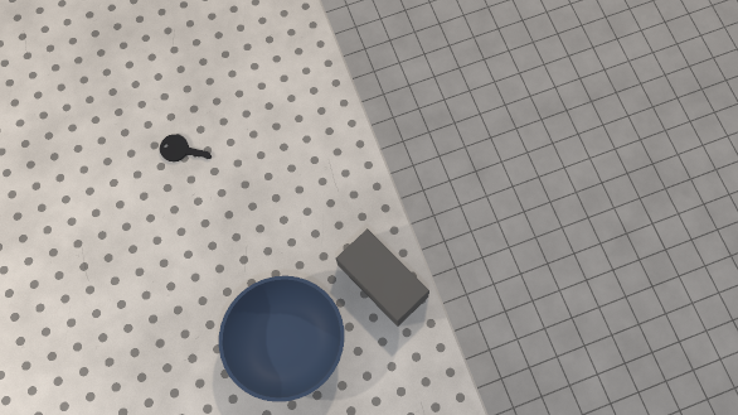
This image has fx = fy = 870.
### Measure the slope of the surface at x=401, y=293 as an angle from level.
0°

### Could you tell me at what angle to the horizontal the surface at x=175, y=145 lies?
0°

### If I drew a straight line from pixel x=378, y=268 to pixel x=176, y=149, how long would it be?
208 mm

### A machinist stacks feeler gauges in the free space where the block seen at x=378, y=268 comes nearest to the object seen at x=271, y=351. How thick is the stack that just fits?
25 mm

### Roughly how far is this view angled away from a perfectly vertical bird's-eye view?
18°

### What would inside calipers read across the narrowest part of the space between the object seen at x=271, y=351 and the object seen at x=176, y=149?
127 mm

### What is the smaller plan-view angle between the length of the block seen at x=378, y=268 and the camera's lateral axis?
46°

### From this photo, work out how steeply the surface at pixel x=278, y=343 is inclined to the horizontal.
0°

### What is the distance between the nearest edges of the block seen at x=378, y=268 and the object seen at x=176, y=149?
145 mm

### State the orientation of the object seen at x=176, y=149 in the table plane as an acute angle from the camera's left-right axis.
4°

